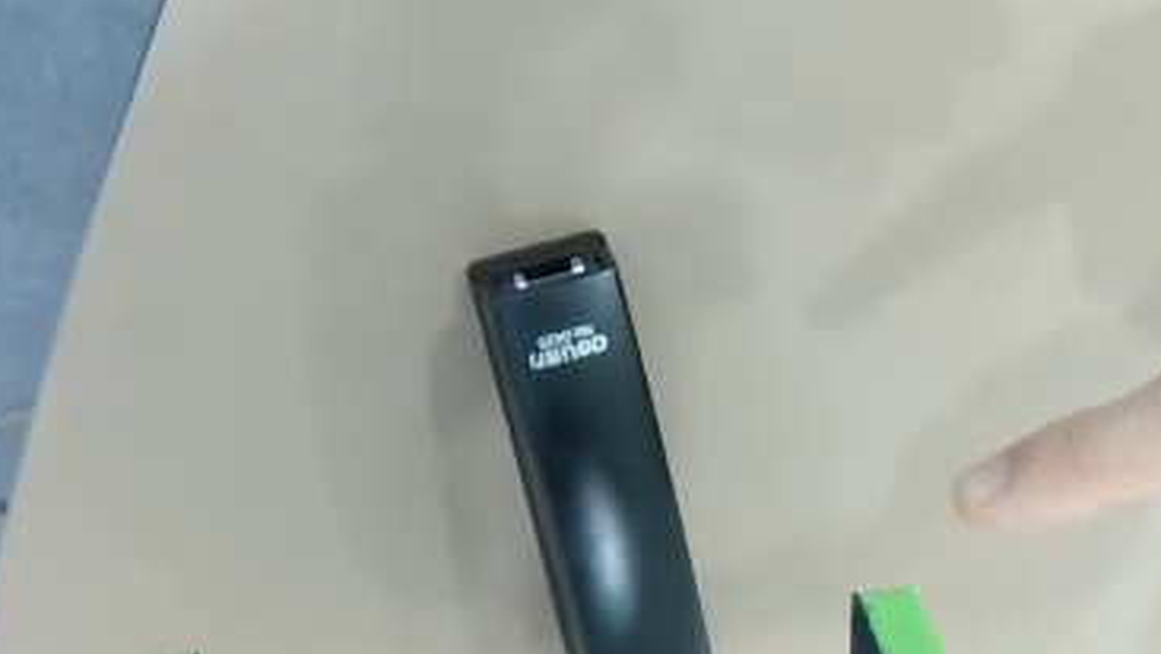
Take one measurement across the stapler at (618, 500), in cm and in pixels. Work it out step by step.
Actual span ≈ 3.0 cm
Opposite edges: (534, 523), (672, 487)
Span in the image = √((672 - 534)² + (523 - 487)²) = 143 px
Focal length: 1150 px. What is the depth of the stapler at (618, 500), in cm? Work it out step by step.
Depth = focal length × actual span / span in the image = 1150 × 3.0 / 143 = 24.1 cm
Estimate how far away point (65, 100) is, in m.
1.112
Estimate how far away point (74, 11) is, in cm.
109.5
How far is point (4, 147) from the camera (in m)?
1.117
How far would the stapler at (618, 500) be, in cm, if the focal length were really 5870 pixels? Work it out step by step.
Depth = focal length × actual span / span in the image = 5870 × 3.0 / 143 = 123.1 cm
